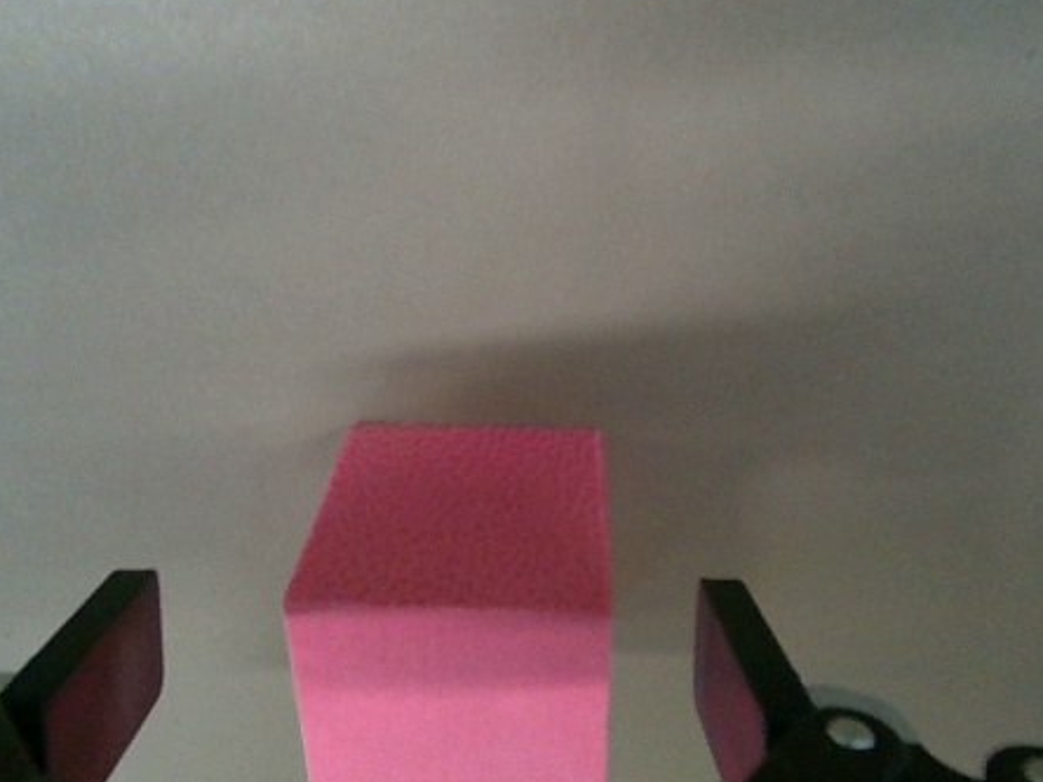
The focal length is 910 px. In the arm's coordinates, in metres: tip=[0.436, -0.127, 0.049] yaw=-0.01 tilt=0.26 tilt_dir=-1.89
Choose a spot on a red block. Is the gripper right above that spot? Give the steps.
Red block: pixel (452, 628)
Spot straight below the gripper: (430, 619)
Gap right in the picture: about 0.004 m
Gap up in the picture: about -0.002 m
Picture right, in the arm's axes = (cos(yaw), sin(yaw)) = (cos(-0.01), sin(-0.01)) = (1.000, -0.010)
Picture up, in the arm's axes = (-sin(yaw), cos(yaw)) = (0.010, 1.000)
Move = gap right * picture right + gap up * picture up = 0.004 * (1.000, -0.010) + (-0.002) * (0.010, 1.000) = (0.004, -0.002) m
Goal = tip + move = (0.436, -0.127) + (0.004, -0.002) = (0.440, -0.129) m
Distance to move = sqrt(0.004^2 + (-0.002)^2) = 0.004 m
Lined up (within 0.02 m)? 0.004 < 0.02, so yes
